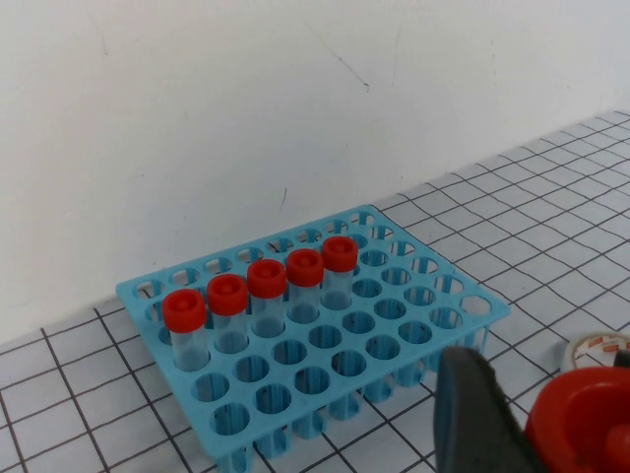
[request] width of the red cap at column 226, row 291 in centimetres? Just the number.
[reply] 2.8
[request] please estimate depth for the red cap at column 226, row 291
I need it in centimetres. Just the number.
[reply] 43.8
